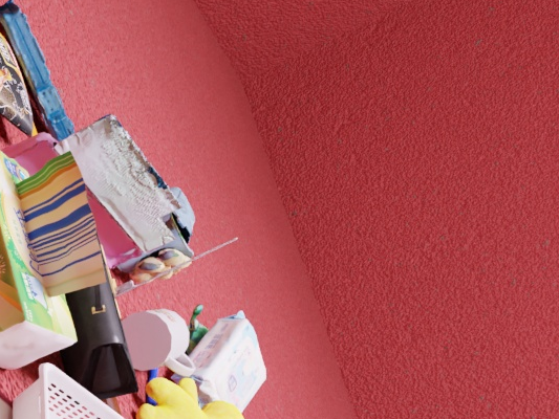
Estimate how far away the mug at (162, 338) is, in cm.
124.3
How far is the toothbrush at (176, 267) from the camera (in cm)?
126.9
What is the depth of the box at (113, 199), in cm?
110.9
